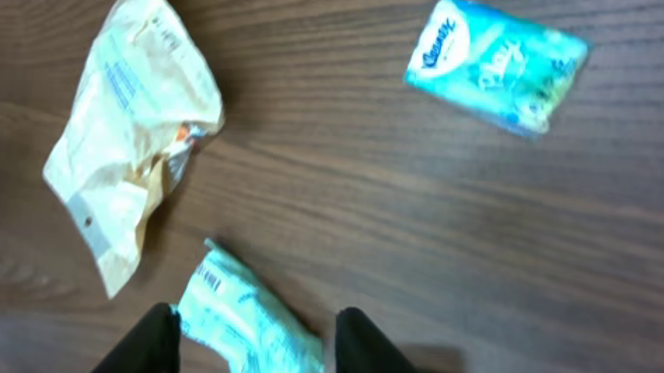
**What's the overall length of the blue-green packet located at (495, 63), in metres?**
The longest measurement of the blue-green packet located at (495, 63) is around 0.073 m.

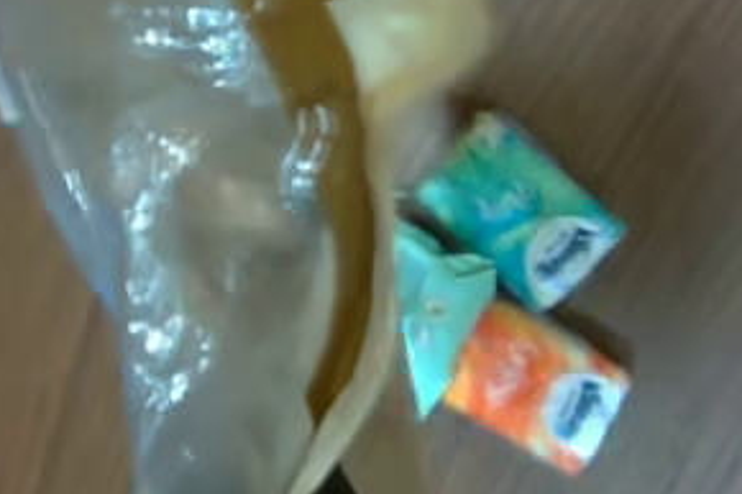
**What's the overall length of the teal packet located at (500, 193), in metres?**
The longest measurement of the teal packet located at (500, 193) is around 0.076 m.

